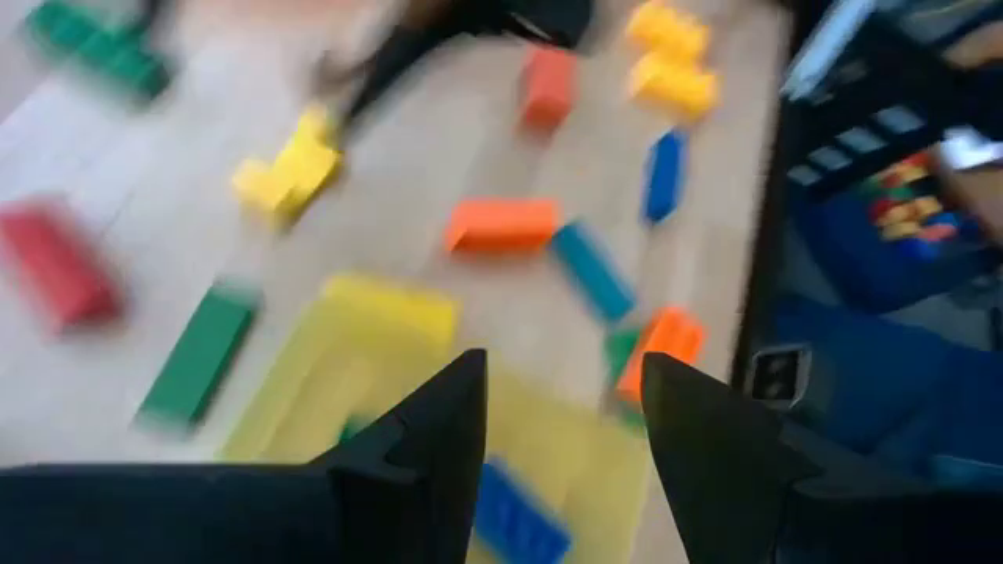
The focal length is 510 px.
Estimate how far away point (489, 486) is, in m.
0.270
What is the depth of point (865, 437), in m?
0.573
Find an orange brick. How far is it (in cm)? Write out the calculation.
Pixel: (549, 75)
Endpoints: (526, 88), (574, 90)
Size in pixels = √((574 − 526)² + (90 − 88)²) = 48 px
Actual size ≈ 3.6 cm
Distance from the camera = focal length × actual size / size in pixels = 510 × 3.6 / 48 = 38.2 cm
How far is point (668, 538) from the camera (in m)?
0.318
